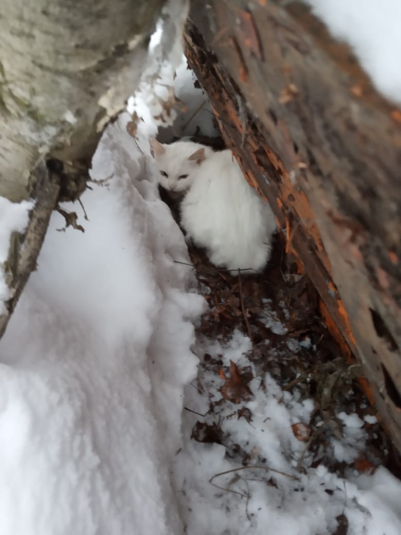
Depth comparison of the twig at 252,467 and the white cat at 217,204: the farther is the white cat.
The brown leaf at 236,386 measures 4.5 centimeters across.
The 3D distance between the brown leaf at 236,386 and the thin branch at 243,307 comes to 13.9 centimeters.
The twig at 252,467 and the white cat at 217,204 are 43.1 centimeters apart.
